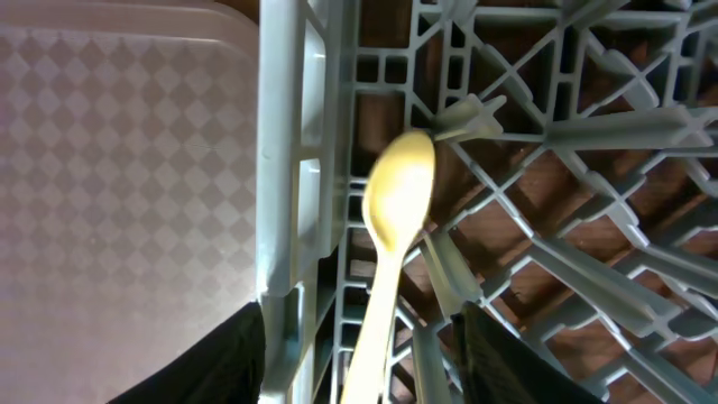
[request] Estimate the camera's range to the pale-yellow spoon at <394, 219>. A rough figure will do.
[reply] 16 centimeters.
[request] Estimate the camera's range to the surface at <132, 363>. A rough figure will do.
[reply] 22 centimeters.
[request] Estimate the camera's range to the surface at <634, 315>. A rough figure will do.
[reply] 10 centimeters.
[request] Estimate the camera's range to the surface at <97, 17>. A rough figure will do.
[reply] 19 centimeters.
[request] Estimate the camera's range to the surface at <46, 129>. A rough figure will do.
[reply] 20 centimeters.
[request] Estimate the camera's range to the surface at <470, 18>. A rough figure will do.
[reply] 16 centimeters.
